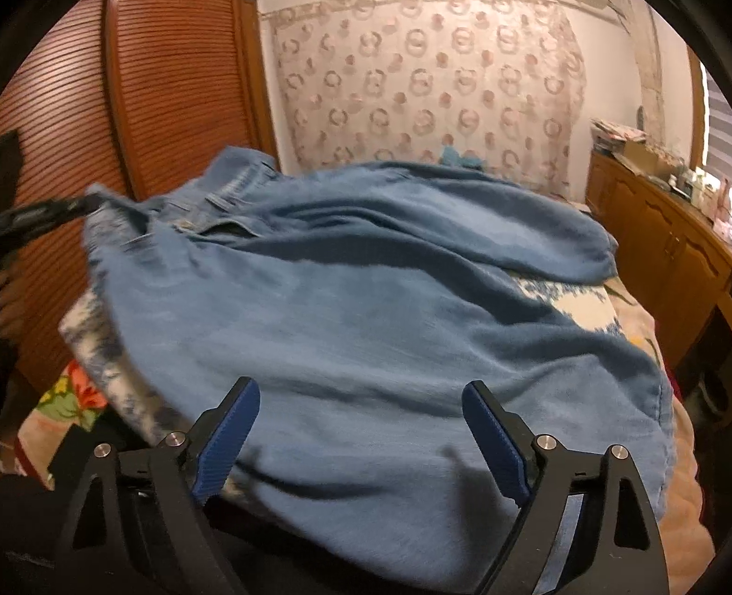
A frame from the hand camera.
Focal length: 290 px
Question: Is the point at (374, 70) farther from the camera than the point at (235, 254)?
Answer: Yes

Question: The point at (299, 306) closer than the point at (219, 426)?
Answer: No

Question: Tell me: the point at (269, 323) or the point at (529, 165), which is nearer the camera?
Answer: The point at (269, 323) sits closer.

Question: Let me check the distance from the point at (235, 254) to the point at (219, 426).
Answer: I get 234 mm.

Question: Tell me how far it is between the point at (269, 323) and the point at (374, 70).
Answer: My estimate is 2136 mm.

Question: Compute the depth of the point at (395, 82) in camera coordinates.
Answer: 1604 mm from the camera.

Question: Estimate the distance that separates the point at (299, 306) and the point at (529, 165).
Answer: Estimated: 2095 mm.

